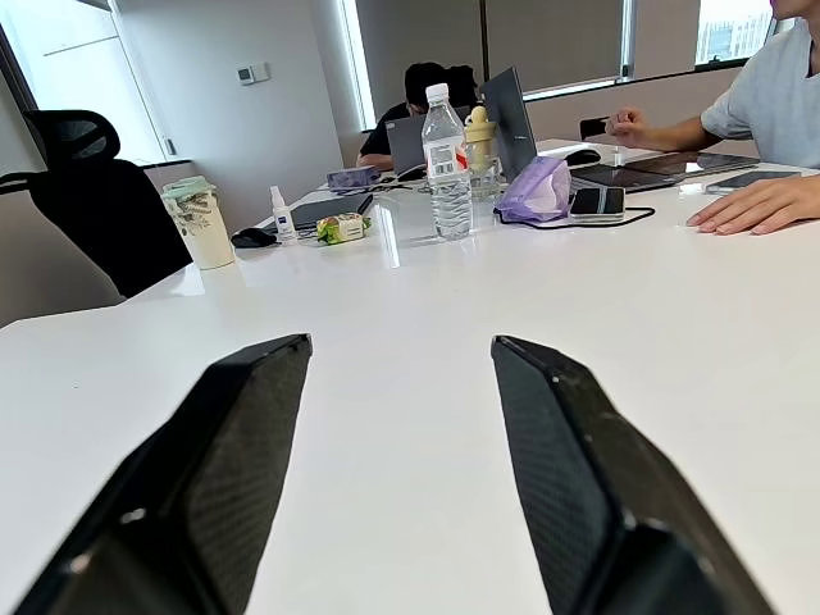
For the lidded cup, is its width over 5 centimetres? (Y/N)

Y

How far is the lidded cup from me, looking through this camera? I need it in cm. Roughly is fine.

Roughly 65 centimetres

